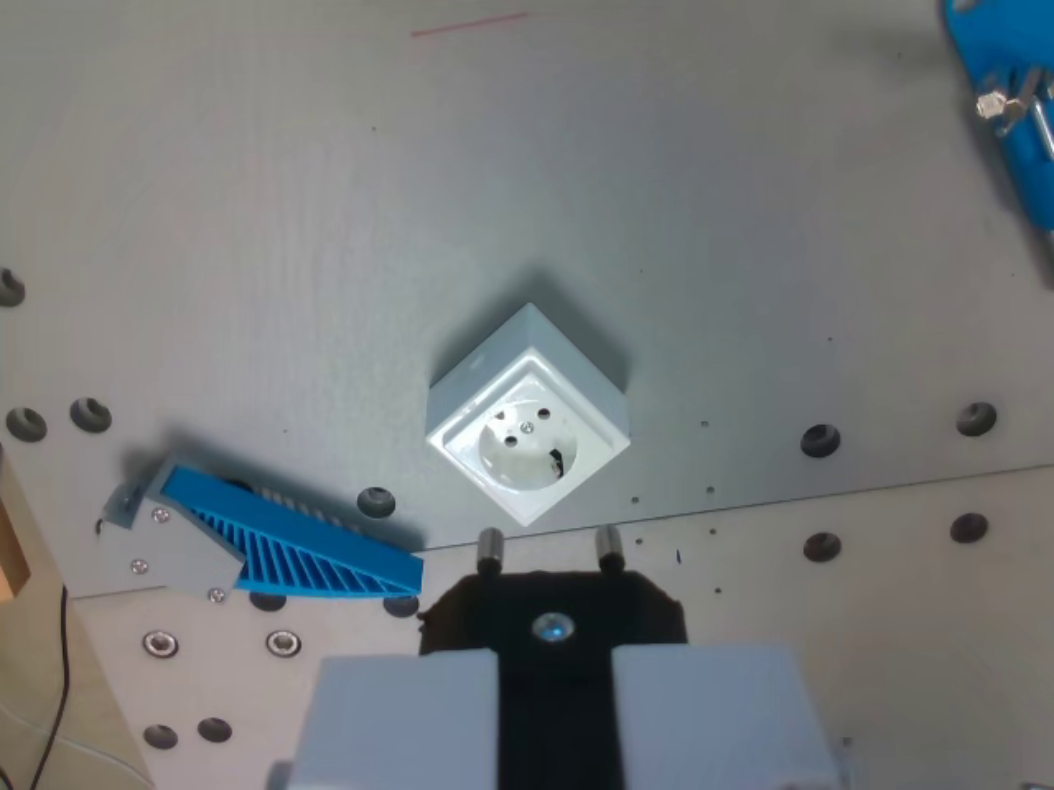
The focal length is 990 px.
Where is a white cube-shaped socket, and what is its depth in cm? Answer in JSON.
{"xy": [524, 415], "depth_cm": 41.4}
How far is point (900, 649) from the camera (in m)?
0.524
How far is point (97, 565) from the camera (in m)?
0.494
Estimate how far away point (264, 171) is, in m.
0.400
